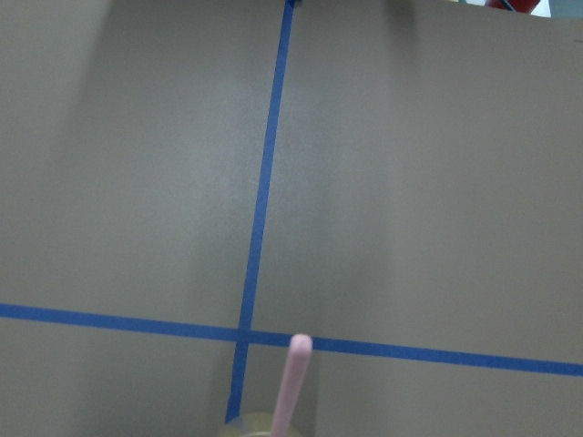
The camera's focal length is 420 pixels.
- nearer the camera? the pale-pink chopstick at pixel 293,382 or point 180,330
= pale-pink chopstick at pixel 293,382
